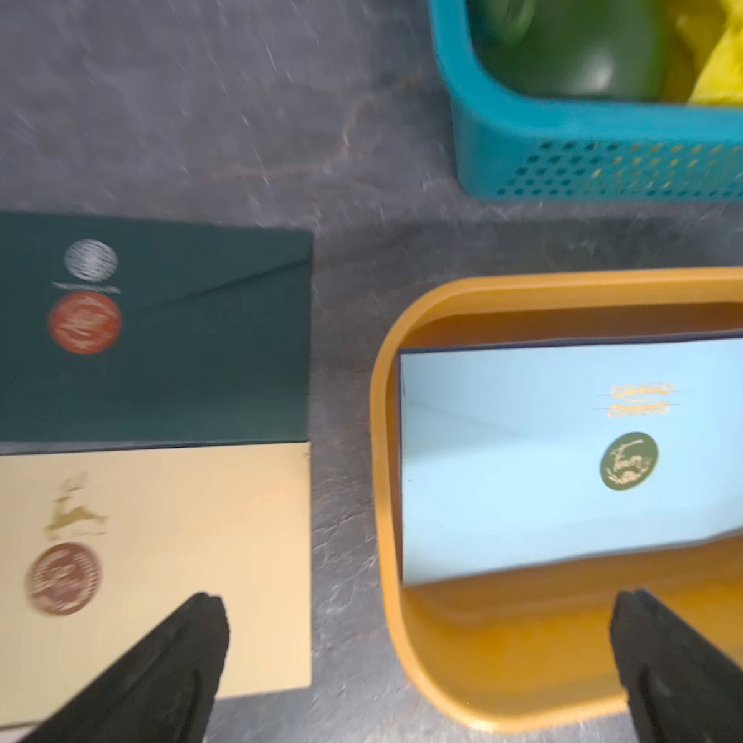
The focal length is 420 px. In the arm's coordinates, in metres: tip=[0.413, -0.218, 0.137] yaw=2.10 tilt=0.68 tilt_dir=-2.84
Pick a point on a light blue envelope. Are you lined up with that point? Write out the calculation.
Light blue envelope: at (573, 450)
Going straight down, the gripper lands at: (386, 548)
Error right in the image ≈ 0.086 m
Error up in the image ≈ 0.034 m
Image right, in the arm's axes = (cos(yaw), sin(yaw)) = (cos(2.10), sin(2.10)) = (-0.505, 0.863)
Image up, in the arm's axes = (-sin(yaw), cos(yaw)) = (-0.863, -0.505)
Move = error right × image right + error up × image up = 0.086 × (-0.505, 0.863) + 0.034 × (-0.863, -0.505) = (-0.073, 0.057) m
Goal = tip + move = (0.413, -0.218) + (-0.073, 0.057) = (0.340, -0.161) m
Distance to move = √((-0.073)² + 0.057²) = 0.093 m
Lined up (within 0.02 m)? 0.093 ≥ 0.02, so no
